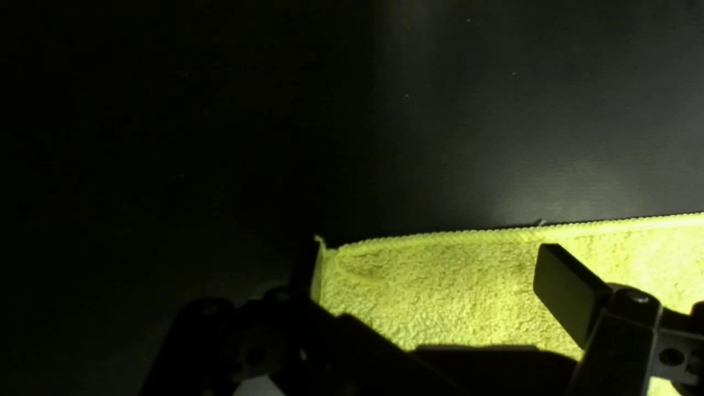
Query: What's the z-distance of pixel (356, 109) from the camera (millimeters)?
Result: 164 millimetres.
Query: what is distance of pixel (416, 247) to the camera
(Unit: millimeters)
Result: 172 millimetres.
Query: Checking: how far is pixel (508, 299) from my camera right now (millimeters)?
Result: 178 millimetres.
